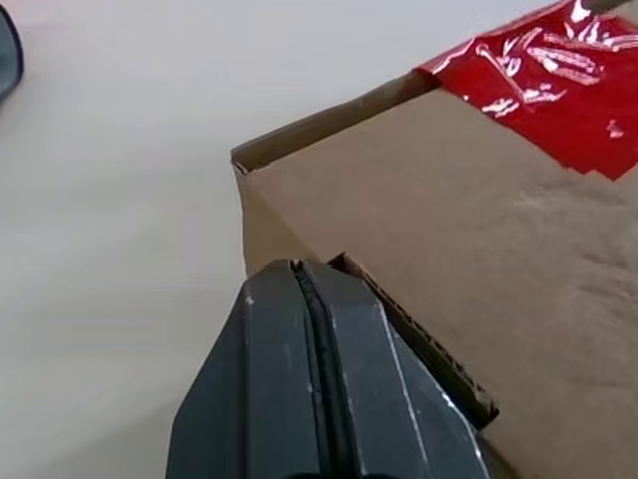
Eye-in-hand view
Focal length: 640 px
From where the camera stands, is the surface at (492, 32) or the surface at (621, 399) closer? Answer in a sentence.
In the depth comparison of the surface at (492, 32) and the surface at (621, 399), the closer one is the surface at (621, 399).
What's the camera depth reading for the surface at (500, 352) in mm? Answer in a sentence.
The surface at (500, 352) lies at roughly 91 mm from the camera.
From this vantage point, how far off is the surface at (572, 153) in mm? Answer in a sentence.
The camera is separated from the surface at (572, 153) by 121 mm.
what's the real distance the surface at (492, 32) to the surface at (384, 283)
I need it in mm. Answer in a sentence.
The direct distance between the surface at (492, 32) and the surface at (384, 283) works out to 76 mm.
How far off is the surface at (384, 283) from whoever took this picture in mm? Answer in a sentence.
The z-distance from the camera to the surface at (384, 283) is 100 mm.
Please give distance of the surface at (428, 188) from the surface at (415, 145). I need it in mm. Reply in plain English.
Straight-line distance, the surface at (428, 188) to the surface at (415, 145): 13 mm.
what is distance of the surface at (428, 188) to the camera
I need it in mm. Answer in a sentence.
From the viewpoint of this photo, the surface at (428, 188) is 115 mm away.
